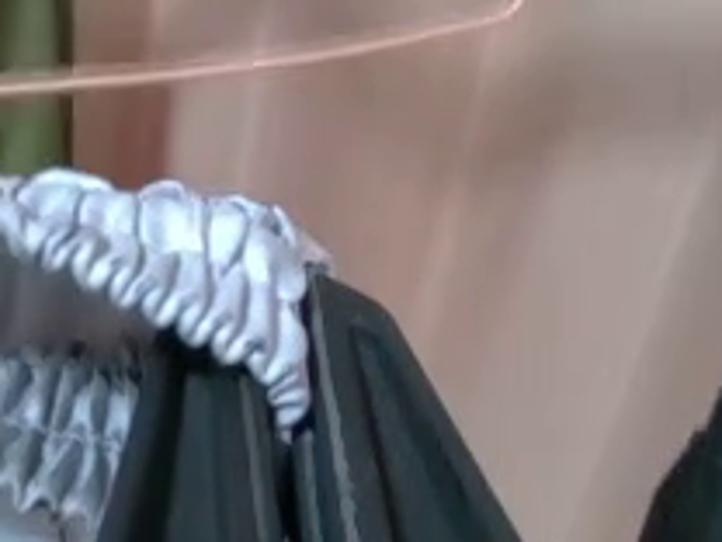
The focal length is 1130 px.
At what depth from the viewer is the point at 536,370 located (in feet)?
2.285

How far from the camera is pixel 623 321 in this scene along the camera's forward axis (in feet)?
2.210

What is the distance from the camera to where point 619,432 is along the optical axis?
702 millimetres

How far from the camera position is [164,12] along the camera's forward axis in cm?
63.9

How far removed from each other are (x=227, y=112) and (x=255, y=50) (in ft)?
0.133

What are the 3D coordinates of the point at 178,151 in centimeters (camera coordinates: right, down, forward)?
(-11.0, -7.1, 67.6)

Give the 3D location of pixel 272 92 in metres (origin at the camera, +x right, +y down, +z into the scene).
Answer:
(-0.052, -0.100, 0.652)

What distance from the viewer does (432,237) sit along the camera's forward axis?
0.669 meters

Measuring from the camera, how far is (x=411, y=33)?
0.617 meters

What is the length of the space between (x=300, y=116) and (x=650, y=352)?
24.2cm

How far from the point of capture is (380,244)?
67.8cm

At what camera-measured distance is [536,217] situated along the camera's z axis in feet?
2.155

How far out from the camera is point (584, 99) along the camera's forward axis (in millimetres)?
626

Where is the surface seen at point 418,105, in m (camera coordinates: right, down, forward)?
(0.029, -0.089, 0.641)

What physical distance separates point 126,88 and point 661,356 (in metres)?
0.346
